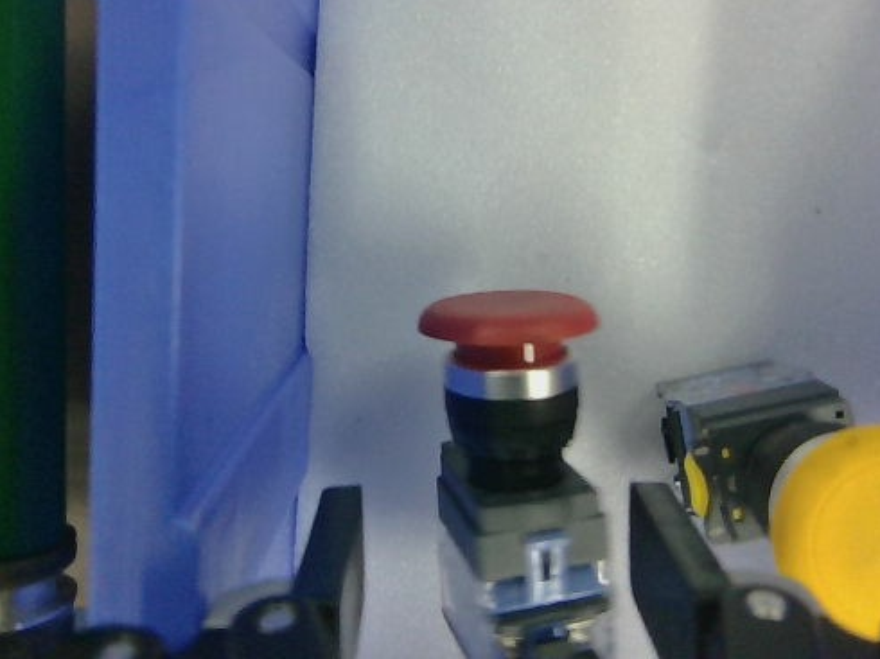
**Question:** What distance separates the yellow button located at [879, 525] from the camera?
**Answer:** 14.3 centimeters.

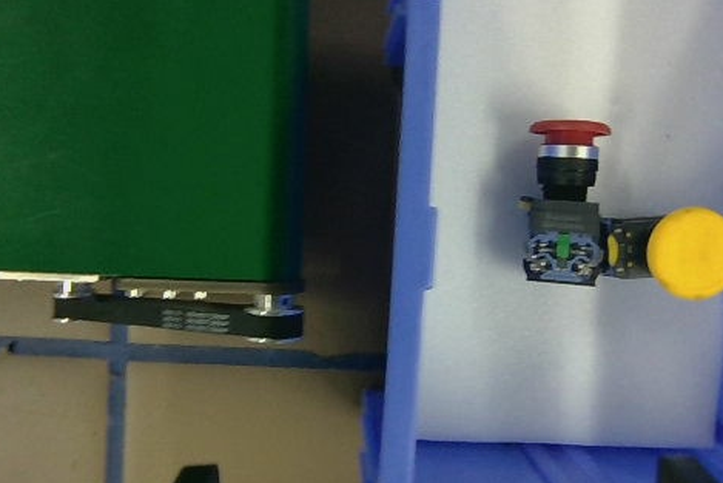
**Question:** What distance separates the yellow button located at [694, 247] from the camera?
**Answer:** 29.3 centimeters.

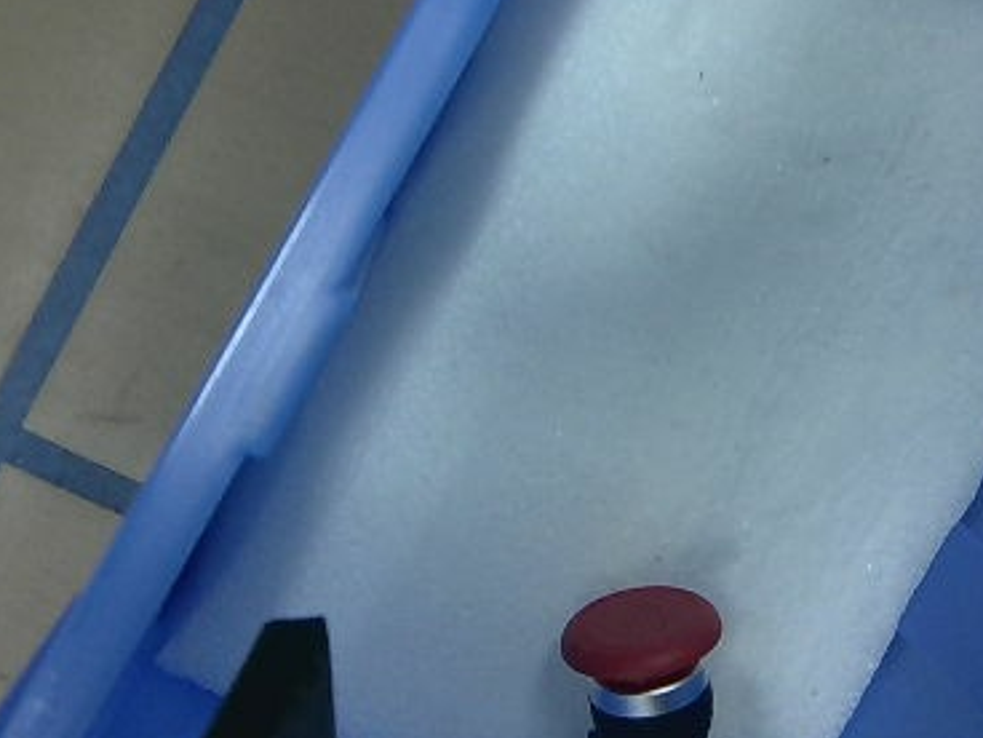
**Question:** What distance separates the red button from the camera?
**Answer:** 28.8 centimeters.

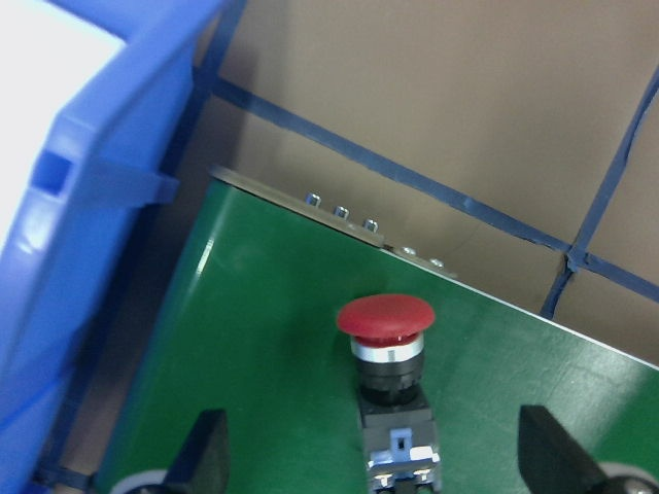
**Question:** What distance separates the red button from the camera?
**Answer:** 20.6 centimeters.

